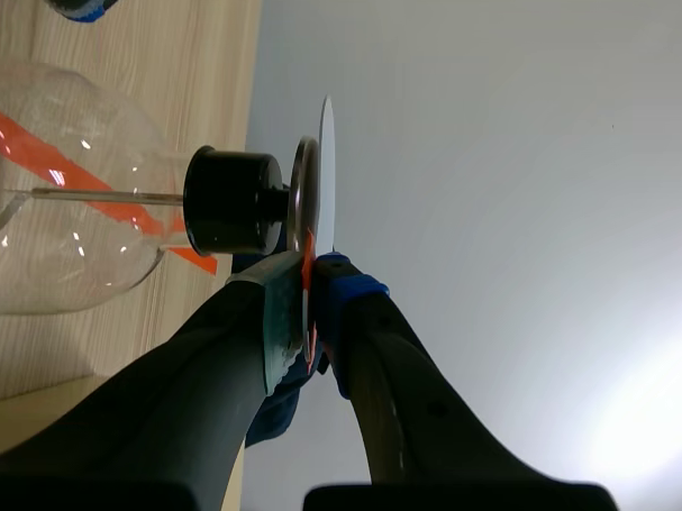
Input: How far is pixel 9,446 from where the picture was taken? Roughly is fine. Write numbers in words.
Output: one hundred ninety-eight millimetres
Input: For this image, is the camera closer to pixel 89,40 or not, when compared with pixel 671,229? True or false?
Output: true
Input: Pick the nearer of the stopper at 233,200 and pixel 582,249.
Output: the stopper at 233,200
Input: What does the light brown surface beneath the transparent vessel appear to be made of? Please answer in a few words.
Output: Wood or wood-effect material
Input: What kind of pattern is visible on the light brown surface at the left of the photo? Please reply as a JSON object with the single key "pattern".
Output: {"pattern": "wood grain"}
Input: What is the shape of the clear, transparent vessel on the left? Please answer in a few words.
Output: Rounded, like a bulb
